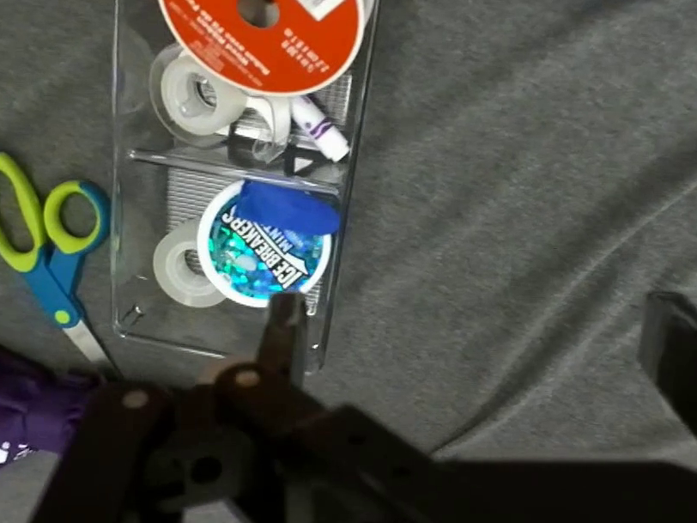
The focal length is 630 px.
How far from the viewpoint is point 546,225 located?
0.375 meters

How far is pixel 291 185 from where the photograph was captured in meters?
0.335

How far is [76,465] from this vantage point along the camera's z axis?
3.66 inches

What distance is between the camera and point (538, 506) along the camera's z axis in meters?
0.085

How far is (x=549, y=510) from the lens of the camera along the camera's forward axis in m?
0.085

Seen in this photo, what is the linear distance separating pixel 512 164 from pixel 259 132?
5.75 inches

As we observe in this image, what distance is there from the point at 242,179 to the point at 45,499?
267 millimetres

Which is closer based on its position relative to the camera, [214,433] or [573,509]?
[573,509]

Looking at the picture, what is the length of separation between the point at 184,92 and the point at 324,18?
0.103m

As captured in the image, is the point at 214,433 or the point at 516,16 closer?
the point at 214,433

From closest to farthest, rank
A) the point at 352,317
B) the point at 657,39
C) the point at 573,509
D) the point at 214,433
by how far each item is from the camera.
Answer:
1. the point at 573,509
2. the point at 214,433
3. the point at 657,39
4. the point at 352,317

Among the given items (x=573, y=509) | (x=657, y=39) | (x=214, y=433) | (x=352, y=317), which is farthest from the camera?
(x=352, y=317)

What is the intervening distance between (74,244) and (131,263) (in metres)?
0.037

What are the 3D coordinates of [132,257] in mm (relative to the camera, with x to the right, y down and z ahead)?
(-139, -3, 408)

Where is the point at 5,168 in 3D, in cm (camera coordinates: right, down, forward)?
(-20.9, -5.7, 38.7)

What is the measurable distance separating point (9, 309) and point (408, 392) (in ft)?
0.913

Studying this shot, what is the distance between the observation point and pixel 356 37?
28.2 centimetres

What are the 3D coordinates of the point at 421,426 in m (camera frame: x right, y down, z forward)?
(0.050, 0.113, 0.435)

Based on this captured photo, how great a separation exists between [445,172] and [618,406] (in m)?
0.196

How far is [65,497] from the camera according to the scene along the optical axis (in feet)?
0.285

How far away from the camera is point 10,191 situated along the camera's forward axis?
1.328 feet

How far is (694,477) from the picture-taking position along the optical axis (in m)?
0.093

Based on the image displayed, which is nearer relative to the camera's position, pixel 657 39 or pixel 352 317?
pixel 657 39
